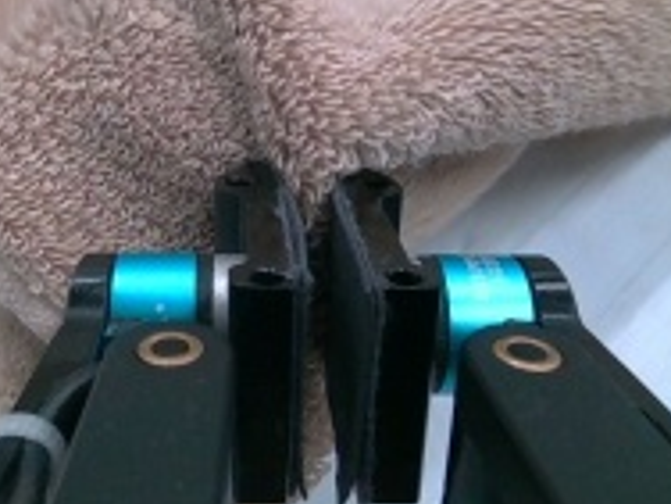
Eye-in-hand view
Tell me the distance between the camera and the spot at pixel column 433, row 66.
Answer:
4.8 inches
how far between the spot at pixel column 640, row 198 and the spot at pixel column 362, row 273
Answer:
5.6 inches
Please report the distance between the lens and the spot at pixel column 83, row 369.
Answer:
2.9 inches
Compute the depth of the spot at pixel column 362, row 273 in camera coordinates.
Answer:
3.3 inches
